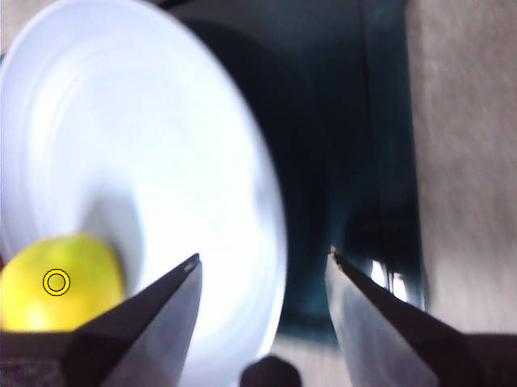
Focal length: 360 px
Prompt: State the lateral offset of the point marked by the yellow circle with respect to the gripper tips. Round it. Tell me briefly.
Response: 10 centimeters to the left, more or less.

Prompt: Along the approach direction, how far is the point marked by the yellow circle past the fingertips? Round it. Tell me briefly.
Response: It's 4 centimeters.

